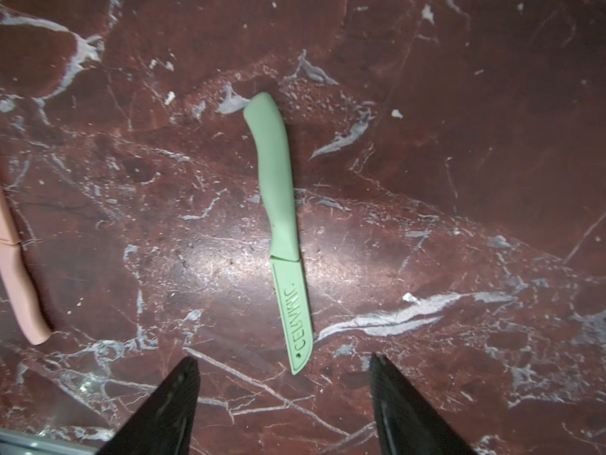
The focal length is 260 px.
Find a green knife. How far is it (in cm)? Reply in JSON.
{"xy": [263, 116], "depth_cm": 13.1}
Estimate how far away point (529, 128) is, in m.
0.12
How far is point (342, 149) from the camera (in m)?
0.14
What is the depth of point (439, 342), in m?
0.16
